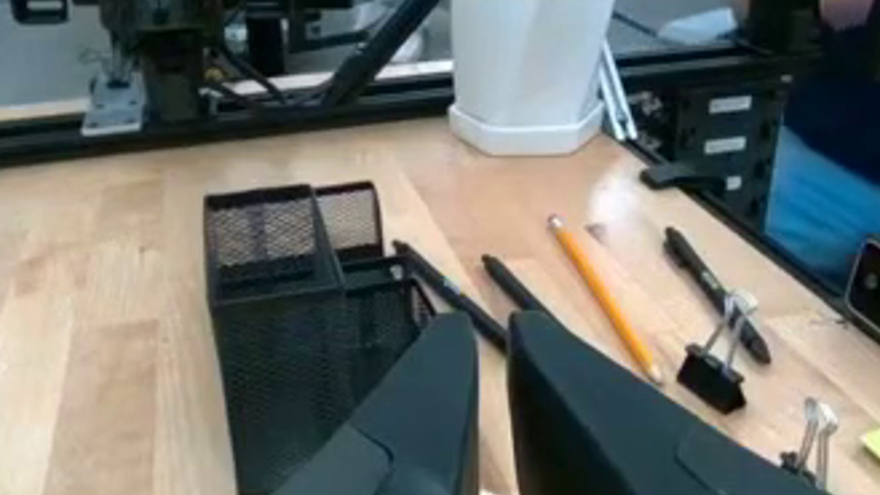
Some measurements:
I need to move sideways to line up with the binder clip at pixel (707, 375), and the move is 5.3 in to the right.
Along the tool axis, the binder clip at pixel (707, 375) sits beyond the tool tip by 10.3 in.
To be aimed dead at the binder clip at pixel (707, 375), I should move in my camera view down.
